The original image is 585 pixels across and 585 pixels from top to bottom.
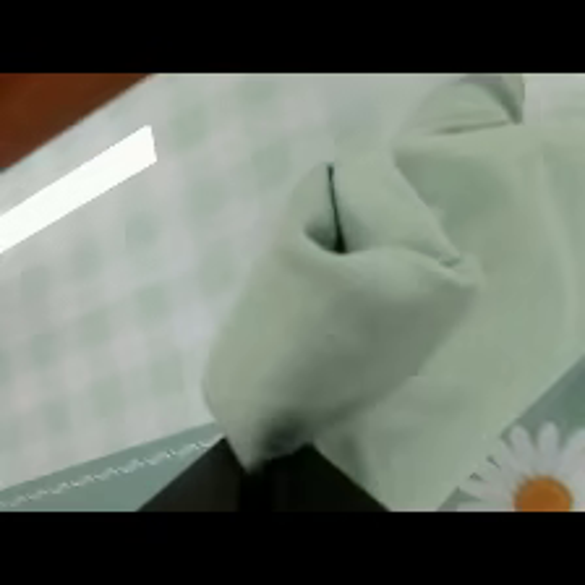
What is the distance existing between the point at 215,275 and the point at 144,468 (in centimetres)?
20.5

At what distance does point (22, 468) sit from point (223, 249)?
347 millimetres

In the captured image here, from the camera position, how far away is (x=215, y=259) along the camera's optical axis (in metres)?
0.574

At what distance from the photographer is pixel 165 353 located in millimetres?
594

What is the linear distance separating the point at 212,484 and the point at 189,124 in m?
0.525

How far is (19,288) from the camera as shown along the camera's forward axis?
2.319 feet

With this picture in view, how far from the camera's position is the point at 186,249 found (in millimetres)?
593

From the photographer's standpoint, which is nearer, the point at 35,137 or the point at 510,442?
the point at 510,442

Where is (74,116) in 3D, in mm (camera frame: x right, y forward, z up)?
(-205, 685, 240)

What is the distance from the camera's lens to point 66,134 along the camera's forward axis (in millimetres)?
690

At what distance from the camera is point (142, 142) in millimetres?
634

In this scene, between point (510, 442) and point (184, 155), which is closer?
point (510, 442)

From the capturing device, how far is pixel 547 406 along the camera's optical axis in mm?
425

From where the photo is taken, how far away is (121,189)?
0.643 metres

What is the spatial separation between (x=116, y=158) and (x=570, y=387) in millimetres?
492

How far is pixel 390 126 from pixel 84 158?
35.0 cm

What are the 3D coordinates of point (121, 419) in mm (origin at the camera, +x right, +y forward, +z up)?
(-136, 615, -96)

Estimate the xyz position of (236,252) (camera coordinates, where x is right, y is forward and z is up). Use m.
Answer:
(-0.016, 0.563, 0.070)

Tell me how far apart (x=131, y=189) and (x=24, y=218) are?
0.164 meters

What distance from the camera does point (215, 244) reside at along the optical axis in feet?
1.889
